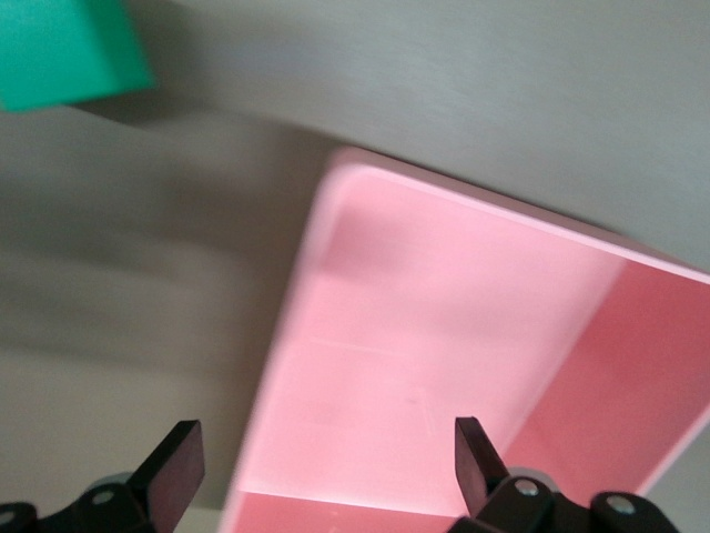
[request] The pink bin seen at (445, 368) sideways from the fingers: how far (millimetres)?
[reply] 80 mm to the right
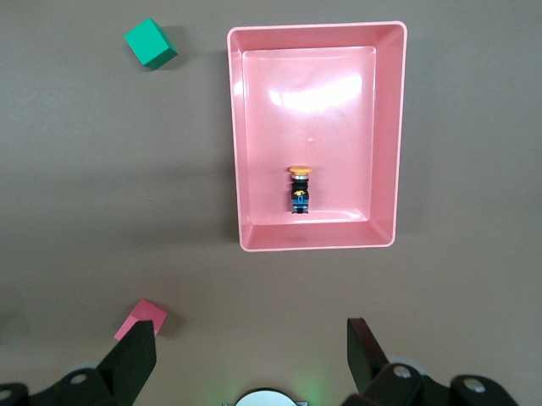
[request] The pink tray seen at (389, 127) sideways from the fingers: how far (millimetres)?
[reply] 190 mm to the right
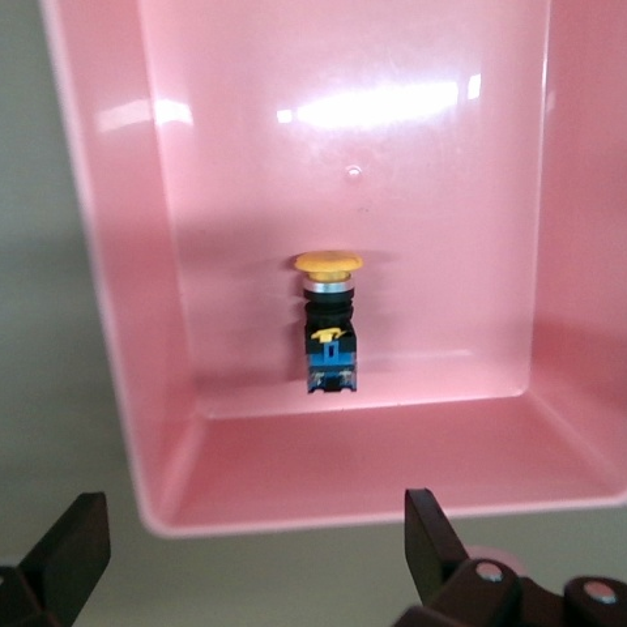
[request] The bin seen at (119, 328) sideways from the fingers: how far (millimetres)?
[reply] 64 mm to the left
